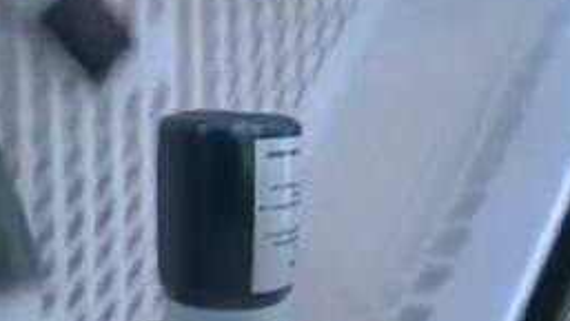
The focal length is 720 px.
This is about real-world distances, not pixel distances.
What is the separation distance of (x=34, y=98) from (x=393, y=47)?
4.81 inches

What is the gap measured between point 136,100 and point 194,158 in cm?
11.6

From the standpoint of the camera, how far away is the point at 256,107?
0.222 metres

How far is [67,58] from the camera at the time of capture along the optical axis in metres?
0.181

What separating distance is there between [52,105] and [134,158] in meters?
0.027

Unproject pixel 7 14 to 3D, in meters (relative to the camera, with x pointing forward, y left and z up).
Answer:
(0.171, 0.068, 0.036)

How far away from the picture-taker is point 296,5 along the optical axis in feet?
0.780

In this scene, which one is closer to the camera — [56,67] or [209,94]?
[56,67]

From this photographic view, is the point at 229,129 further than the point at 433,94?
No

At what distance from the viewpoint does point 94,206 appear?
0.185 m

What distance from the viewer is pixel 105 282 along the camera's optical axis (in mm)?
185

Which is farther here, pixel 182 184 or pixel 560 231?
pixel 560 231

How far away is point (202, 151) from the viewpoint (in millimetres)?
84

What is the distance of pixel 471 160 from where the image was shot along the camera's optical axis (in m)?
0.205

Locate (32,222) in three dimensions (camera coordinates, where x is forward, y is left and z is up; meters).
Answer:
(0.173, 0.063, -0.015)

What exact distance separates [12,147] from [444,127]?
121 millimetres

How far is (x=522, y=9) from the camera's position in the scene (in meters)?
0.224
